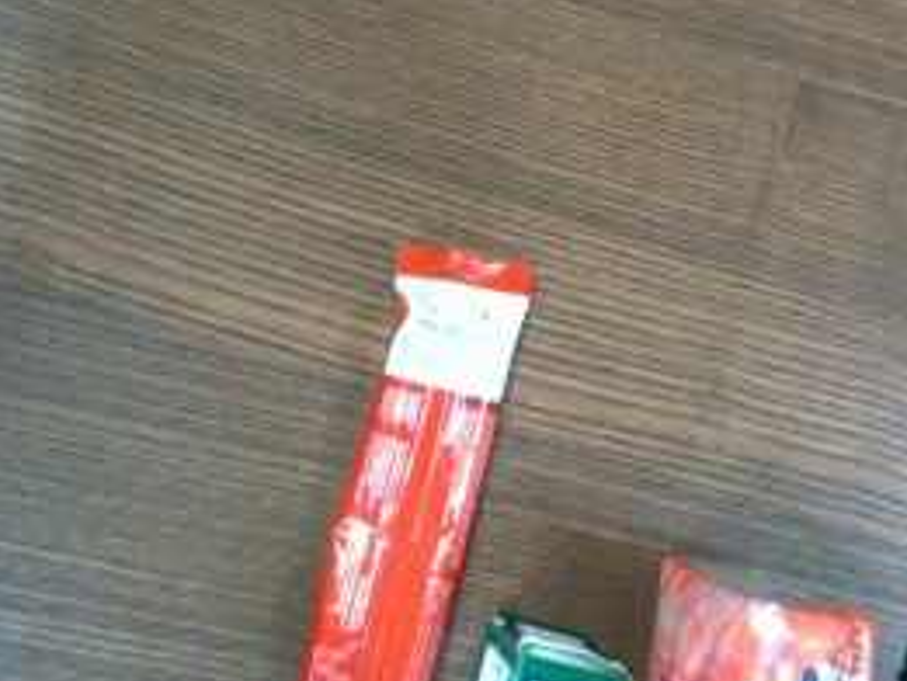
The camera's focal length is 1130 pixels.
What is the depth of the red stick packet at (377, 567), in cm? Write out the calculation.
Physical size: about 2.8 cm
Opposite edges: (327, 555), (452, 586)
Size in pixels = sqrt((452 - 327)^2 + (586 - 555)^2) = 129 px
Distance from the camera = focal length * physical size / size in pixels = 1130 * 2.8 / 129 = 24.5 cm
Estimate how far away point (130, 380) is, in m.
0.251
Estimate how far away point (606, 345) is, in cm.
26.6
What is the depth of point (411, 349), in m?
0.248
